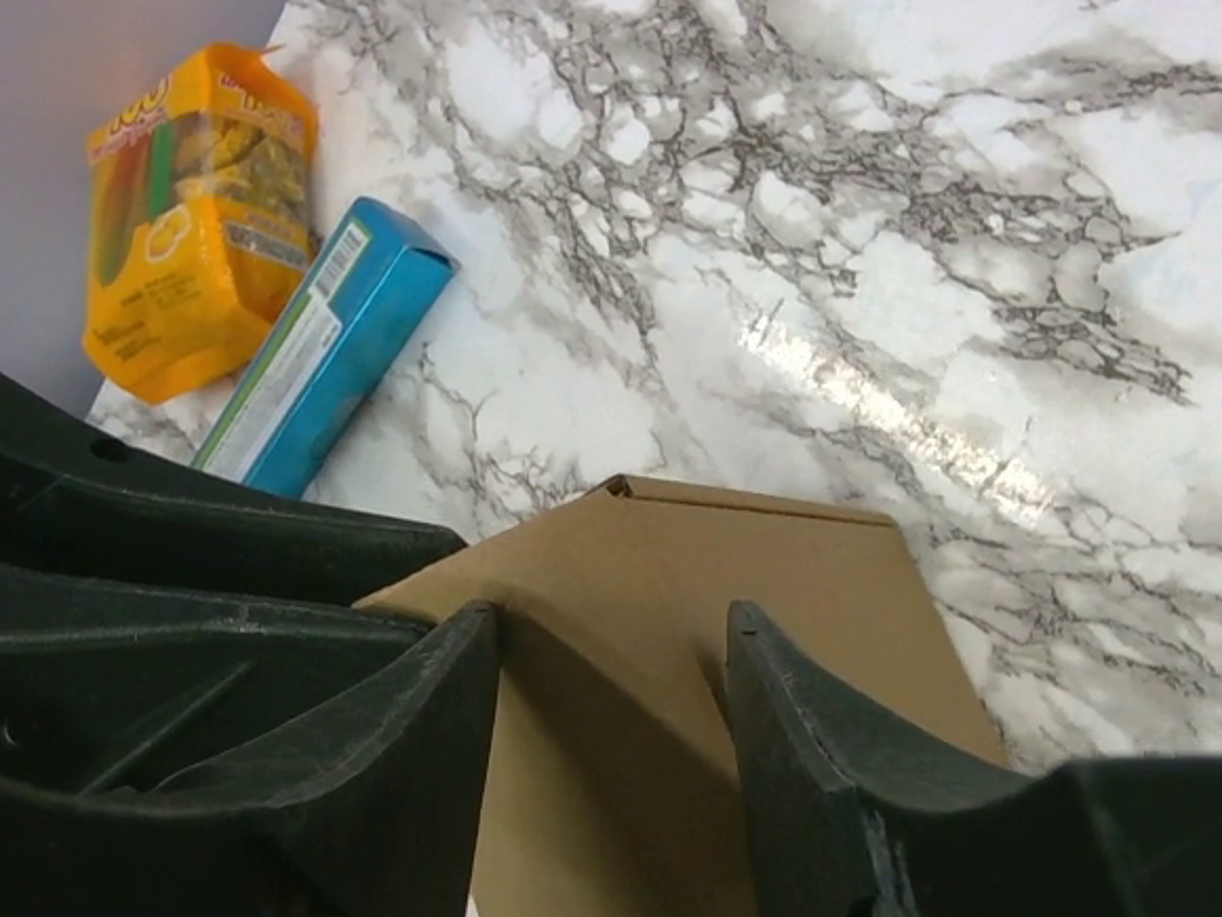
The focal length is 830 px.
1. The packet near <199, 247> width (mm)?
Approx. 121 mm.
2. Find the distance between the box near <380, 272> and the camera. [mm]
Approx. 398 mm.
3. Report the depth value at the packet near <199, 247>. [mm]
Approx. 420 mm.
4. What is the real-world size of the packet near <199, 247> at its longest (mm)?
Approx. 179 mm.
